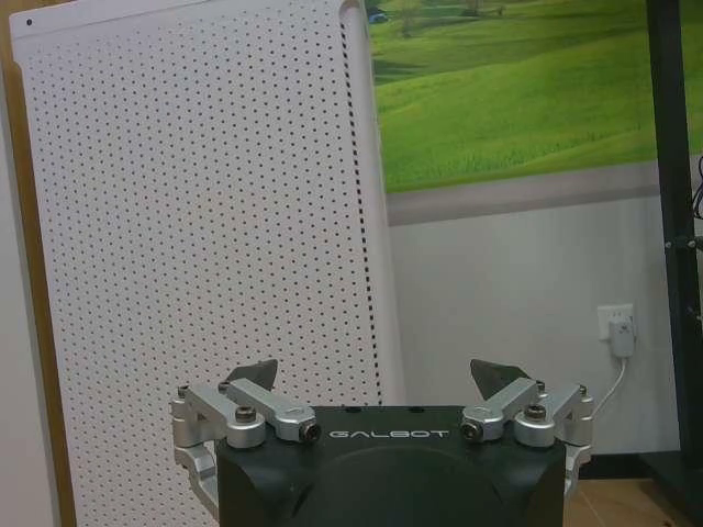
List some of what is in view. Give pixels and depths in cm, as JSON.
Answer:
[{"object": "tall white perforated appliance", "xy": [199, 220], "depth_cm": 64.8}]

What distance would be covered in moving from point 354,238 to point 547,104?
0.744m

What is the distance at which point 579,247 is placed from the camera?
41.95 inches

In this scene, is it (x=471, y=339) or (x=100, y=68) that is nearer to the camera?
(x=100, y=68)

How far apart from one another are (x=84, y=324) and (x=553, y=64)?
1.152 metres

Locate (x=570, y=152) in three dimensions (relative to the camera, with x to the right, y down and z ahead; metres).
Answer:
(0.534, -0.288, 1.057)

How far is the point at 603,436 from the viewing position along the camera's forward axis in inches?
42.08

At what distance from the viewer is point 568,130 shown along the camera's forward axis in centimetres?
105.5

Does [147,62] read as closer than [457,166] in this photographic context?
Yes

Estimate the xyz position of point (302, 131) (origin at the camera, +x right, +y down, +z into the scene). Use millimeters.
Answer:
(-72, -198, 620)

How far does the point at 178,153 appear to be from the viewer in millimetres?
648

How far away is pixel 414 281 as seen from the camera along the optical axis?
113.2 cm

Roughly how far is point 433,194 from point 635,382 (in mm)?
682

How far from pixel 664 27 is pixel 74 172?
1.155m

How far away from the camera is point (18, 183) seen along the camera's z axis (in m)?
0.730

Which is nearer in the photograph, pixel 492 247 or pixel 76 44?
pixel 76 44

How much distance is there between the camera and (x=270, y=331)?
639 mm

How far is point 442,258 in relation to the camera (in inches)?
44.03
